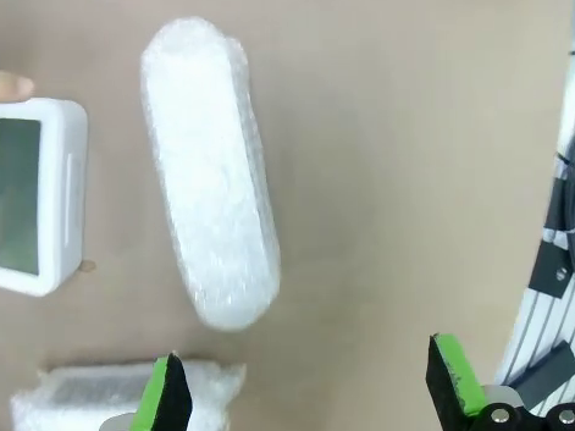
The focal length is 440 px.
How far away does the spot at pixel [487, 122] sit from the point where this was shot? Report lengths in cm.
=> 30.3 centimeters.
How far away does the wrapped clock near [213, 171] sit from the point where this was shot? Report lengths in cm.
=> 23.0 centimeters.
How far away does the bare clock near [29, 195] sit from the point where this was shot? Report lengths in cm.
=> 26.4 centimeters.
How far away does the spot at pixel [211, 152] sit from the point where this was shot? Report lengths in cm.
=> 22.8 centimeters.
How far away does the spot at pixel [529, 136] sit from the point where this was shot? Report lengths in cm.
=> 30.5 centimeters.
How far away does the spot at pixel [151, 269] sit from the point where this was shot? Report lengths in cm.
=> 32.4 centimeters.
